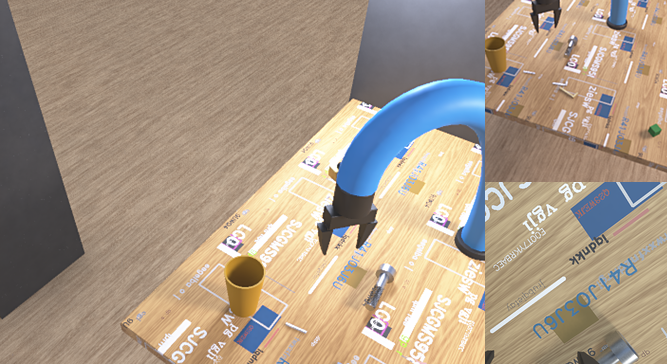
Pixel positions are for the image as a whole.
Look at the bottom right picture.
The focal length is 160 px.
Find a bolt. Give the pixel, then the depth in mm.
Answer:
(604, 360), 196 mm

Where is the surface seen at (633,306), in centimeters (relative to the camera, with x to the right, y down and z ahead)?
(7.2, 4.4, 21.9)

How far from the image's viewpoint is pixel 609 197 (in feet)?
0.638

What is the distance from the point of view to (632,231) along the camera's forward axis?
20.4 centimetres

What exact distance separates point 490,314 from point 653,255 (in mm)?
216

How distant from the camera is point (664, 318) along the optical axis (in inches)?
8.91

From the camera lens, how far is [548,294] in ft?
0.663

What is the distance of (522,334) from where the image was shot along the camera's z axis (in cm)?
20.6

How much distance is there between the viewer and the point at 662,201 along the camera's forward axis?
0.203 metres

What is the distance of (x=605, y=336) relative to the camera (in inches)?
8.67

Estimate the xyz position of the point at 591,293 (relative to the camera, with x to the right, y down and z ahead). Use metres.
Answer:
(0.018, 0.026, 0.209)

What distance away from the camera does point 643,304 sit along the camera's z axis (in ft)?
0.721
